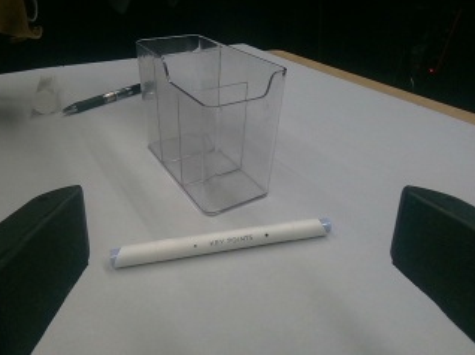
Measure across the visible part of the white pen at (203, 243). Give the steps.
Real span ≈ 14.6 cm
Opposite edges: (110, 258), (330, 224)
Apparent span = √((330 - 110)² + (258 - 224)²) = 223 px
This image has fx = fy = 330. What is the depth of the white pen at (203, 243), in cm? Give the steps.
Distance = focal length · real span / apparent span = 330 · 14.6 / 223 = 21.6 cm
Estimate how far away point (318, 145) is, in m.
0.333
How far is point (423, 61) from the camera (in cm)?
176.2
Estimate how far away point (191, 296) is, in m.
0.184
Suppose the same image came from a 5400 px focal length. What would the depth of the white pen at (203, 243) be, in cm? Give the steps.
Distance = focal length · real span / apparent span = 5400 · 14.6 / 223 = 353.5 cm
